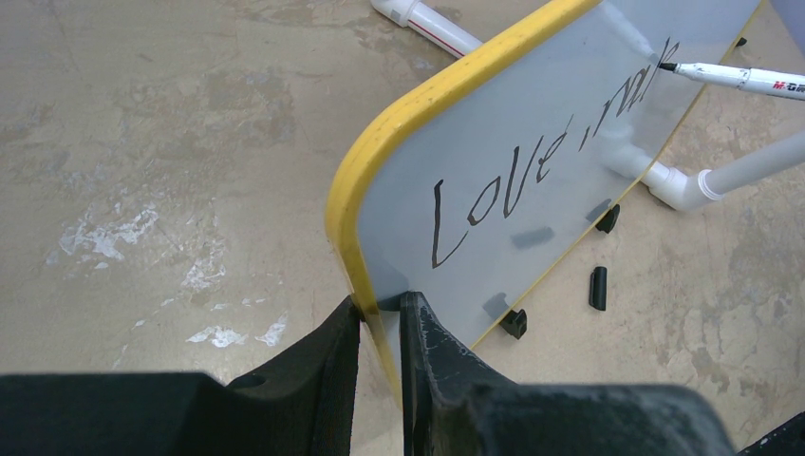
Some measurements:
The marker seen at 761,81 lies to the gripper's right.
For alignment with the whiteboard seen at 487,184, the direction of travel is right.
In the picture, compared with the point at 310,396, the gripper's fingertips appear higher.
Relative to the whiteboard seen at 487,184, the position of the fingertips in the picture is lower.
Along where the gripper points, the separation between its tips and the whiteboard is 0.8 in.
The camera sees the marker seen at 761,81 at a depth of 7.5 in.
